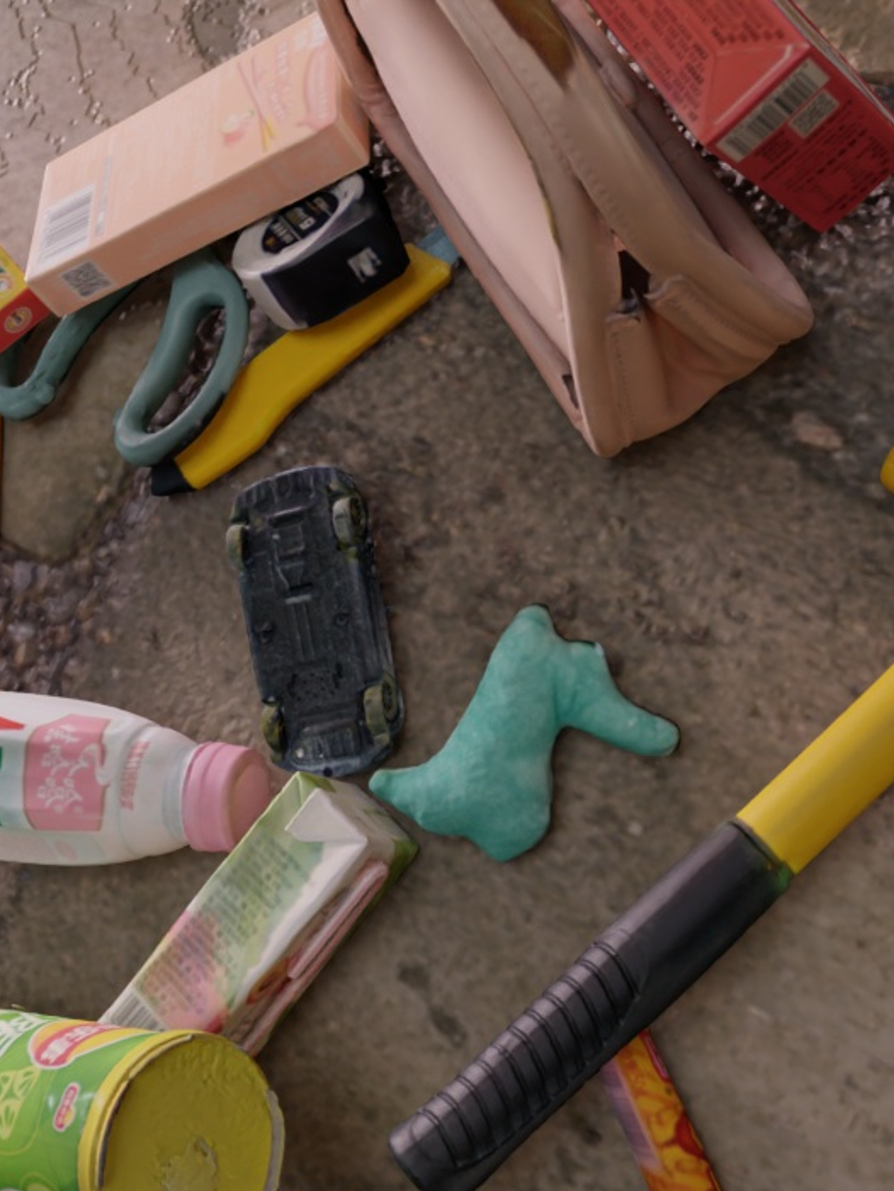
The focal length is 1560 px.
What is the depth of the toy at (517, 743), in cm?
55.2
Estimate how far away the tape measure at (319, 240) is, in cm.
62.4
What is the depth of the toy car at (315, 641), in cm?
59.6
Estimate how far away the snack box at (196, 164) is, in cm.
65.3
